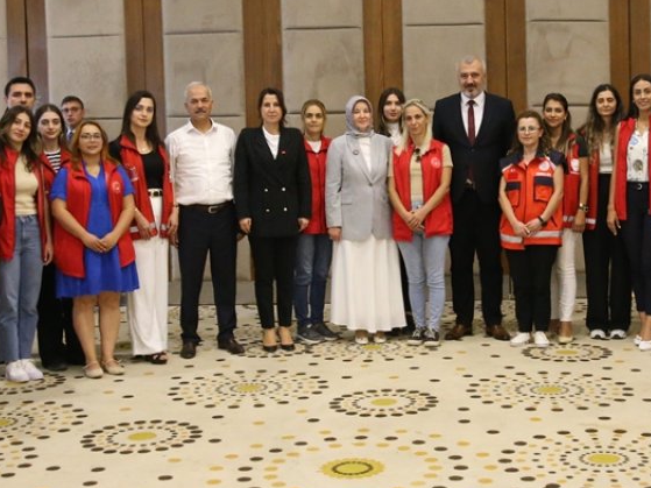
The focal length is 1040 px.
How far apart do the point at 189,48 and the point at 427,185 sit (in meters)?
2.91

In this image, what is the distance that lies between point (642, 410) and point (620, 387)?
408 mm

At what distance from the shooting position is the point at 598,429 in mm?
4116

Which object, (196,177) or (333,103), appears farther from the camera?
(333,103)

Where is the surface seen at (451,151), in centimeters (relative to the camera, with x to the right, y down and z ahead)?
(73, -53, 601)

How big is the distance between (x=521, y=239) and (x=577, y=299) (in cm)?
155

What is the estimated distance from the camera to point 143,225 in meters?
5.59

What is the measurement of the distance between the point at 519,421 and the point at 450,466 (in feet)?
2.15

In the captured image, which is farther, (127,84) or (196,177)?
(127,84)

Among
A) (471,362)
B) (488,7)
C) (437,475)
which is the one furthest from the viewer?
(488,7)

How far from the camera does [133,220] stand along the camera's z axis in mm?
5571

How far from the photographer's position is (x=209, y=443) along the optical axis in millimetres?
4155

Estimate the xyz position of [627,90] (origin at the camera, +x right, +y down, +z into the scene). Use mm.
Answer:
(2263, -1153, 7672)

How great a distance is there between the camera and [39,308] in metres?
5.62

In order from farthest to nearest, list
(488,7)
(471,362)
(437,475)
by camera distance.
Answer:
1. (488,7)
2. (471,362)
3. (437,475)

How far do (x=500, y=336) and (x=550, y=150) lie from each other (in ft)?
3.64

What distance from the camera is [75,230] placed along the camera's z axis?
5.29 meters

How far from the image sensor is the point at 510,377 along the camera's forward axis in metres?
5.02

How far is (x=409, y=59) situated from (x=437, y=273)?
245 centimetres

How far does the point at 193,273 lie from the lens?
5.90 metres

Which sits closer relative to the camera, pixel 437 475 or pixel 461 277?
pixel 437 475

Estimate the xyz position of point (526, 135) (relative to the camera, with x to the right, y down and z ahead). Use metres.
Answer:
(1.12, -0.60, 5.71)

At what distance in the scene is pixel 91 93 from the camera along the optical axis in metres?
8.10
